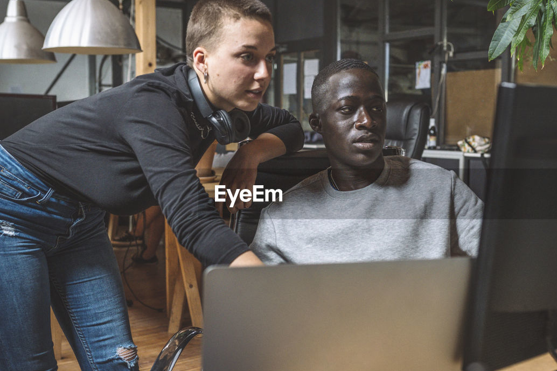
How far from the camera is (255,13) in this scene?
1.12 metres

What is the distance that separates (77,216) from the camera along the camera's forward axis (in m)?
1.32

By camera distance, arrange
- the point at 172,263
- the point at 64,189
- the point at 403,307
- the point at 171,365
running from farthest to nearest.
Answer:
the point at 172,263 → the point at 64,189 → the point at 171,365 → the point at 403,307

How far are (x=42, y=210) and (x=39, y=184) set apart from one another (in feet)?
0.19

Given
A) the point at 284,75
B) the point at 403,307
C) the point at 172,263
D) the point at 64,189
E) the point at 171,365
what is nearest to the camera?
the point at 403,307

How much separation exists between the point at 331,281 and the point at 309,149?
3.01 feet

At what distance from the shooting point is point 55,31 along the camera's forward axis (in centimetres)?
282

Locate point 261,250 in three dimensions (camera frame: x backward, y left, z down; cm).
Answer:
(-123, 3, 13)

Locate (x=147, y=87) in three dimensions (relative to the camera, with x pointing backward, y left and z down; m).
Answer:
(-1.12, 0.24, -0.18)

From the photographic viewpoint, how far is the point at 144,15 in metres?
3.50

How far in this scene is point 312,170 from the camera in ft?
4.50

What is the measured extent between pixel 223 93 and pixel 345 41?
623cm

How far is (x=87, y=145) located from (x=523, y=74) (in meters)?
4.11

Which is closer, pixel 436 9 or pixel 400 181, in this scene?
pixel 400 181

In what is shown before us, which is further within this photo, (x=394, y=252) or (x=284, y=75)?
(x=284, y=75)

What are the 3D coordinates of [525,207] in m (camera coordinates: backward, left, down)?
(-0.55, -0.23, 0.02)

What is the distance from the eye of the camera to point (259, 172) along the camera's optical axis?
1361 mm

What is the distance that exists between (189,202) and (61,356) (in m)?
2.08

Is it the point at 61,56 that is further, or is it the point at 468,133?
the point at 61,56

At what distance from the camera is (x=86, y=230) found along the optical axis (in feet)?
4.64

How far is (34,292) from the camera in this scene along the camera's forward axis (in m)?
1.27

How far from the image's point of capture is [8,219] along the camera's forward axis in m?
1.26

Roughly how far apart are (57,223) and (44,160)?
0.47 ft
